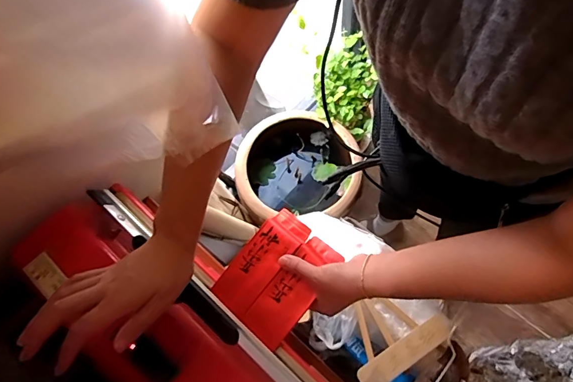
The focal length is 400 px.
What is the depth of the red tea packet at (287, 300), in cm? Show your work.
Edges: (328, 245), (255, 335)
Actual span ≈ 14.1 cm
Apparent span = √((328 - 255)² + (335 - 245)²) = 116 px
Depth = focal length × actual span / apparent span = 400 × 14.1 / 116 = 48.6 cm
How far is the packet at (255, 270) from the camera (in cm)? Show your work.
Edges: (295, 216), (223, 304)
Actual span ≈ 14.2 cm
Apparent span = √((295 - 223)² + (304 - 216)²) = 114 px
Depth = focal length × actual span / apparent span = 400 × 14.2 / 114 = 49.8 cm
